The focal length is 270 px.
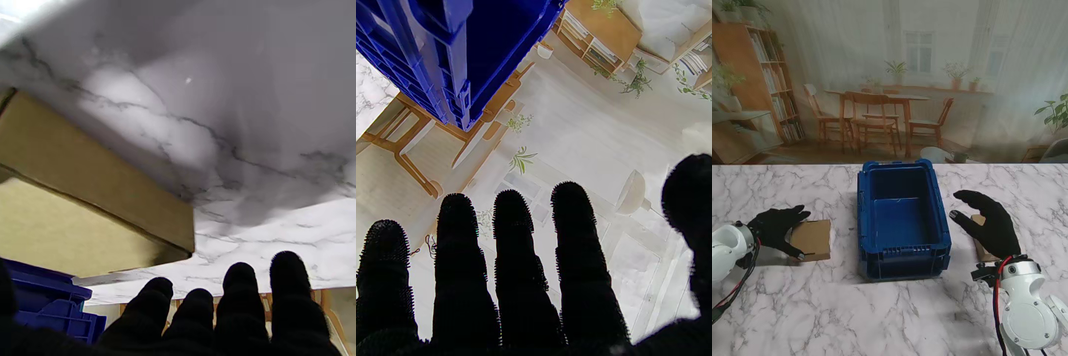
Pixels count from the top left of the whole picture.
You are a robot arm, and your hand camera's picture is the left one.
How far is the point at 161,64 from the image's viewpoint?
8.8 centimetres

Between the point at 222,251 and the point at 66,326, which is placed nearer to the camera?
the point at 222,251

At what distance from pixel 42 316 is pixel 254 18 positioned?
290 mm

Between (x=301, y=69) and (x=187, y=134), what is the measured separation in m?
0.047

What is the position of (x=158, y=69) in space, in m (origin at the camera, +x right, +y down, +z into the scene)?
(-0.007, -0.035, 0.089)

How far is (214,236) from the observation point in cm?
20.9

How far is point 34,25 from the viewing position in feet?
0.257

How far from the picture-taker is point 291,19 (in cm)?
7.5

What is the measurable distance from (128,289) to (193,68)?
35.7 cm

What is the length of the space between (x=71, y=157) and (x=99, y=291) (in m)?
0.360

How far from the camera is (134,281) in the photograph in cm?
33.7

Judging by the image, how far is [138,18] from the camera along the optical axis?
7.6 centimetres

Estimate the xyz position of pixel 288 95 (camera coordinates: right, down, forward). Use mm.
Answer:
(39, -29, 96)

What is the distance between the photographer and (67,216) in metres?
0.107

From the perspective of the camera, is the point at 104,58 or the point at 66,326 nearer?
the point at 104,58

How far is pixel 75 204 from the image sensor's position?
99mm

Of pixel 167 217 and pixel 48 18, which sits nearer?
pixel 48 18

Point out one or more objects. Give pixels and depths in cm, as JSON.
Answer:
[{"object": "package", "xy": [66, 197], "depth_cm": 9.6}]
